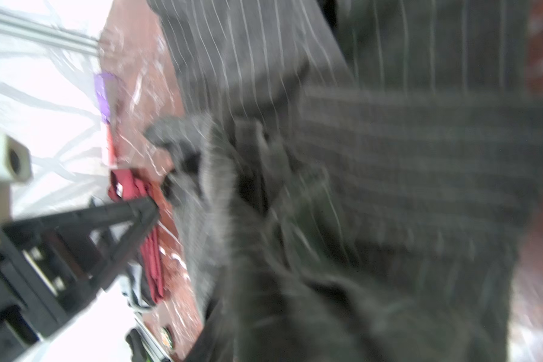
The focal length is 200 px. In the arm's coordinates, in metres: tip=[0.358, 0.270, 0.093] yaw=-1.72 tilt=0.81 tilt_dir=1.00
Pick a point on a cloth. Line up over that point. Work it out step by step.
Cloth: pixel (128, 187)
Going straight down, the gripper lands at: (336, 241)
Offset right in the picture ≈ -0.427 m
Offset up in the picture ≈ -0.014 m (as if seen from straight overhead; perspective puts the point's pixel above the landing spot)
Picture right, in the arm's axes = (cos(yaw), sin(yaw)) = (cos(-1.72), sin(-1.72)) = (-0.149, -0.989)
Picture up, in the arm's axes = (-sin(yaw), cos(yaw)) = (0.989, -0.149)
Move = offset right × picture right + offset up × picture up = -0.427 × (-0.149, -0.989) + (-0.014) × (0.989, -0.149) = (0.050, 0.424) m
Goal = tip + move = (0.358, 0.270) + (0.050, 0.424) = (0.408, 0.694) m
Distance to move = √(0.050² + 0.424²) = 0.427 m
Lined up already (within 0.02 m)? 0.427 ≥ 0.02, so no
